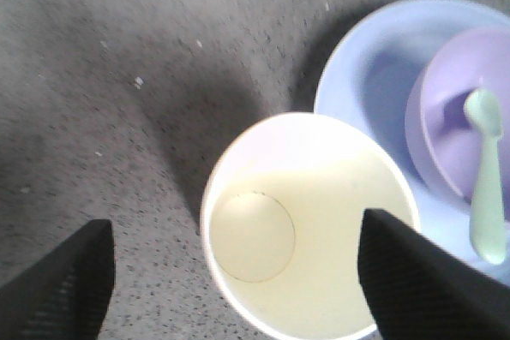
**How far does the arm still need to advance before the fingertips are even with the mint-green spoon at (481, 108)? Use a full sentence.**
The forward distance from the fingertips along the gripper's pointing direction to the mint-green spoon at (481, 108) is 19.8 centimetres.

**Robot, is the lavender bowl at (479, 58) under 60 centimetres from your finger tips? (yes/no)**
yes

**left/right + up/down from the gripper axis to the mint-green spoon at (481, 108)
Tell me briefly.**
You'd move 18.7 centimetres right and 2.7 centimetres down.

